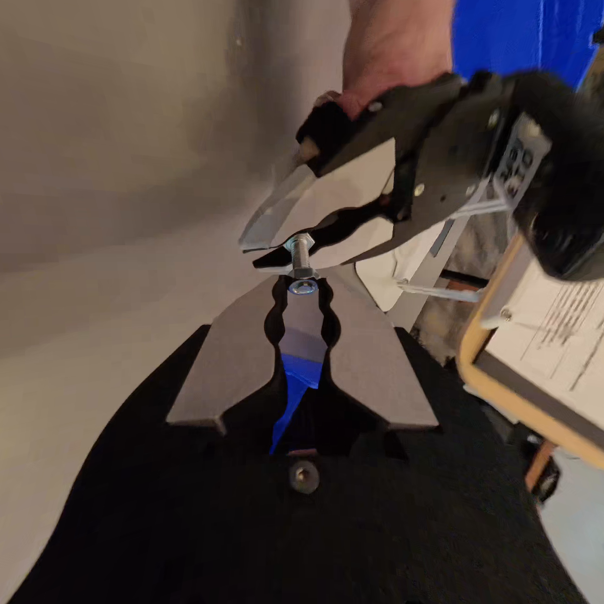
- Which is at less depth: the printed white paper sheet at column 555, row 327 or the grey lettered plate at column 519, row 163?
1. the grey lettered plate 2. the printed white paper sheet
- 1. the grey lettered plate
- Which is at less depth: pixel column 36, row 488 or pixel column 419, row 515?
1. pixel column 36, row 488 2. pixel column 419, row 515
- 2. pixel column 419, row 515
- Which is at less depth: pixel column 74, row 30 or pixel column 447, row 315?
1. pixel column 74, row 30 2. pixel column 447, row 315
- 1. pixel column 74, row 30
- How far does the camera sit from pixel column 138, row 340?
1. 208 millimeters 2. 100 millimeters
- 1. 208 millimeters
